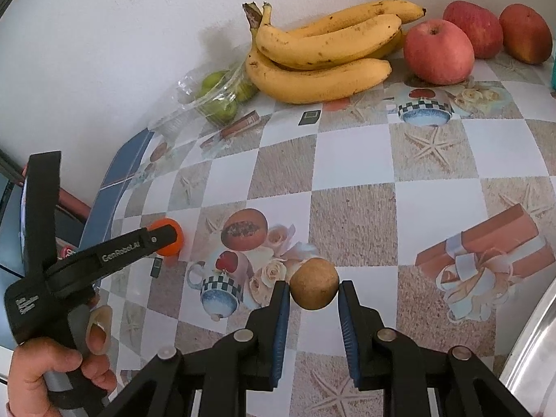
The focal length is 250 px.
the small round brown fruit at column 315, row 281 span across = 3 centimetres.
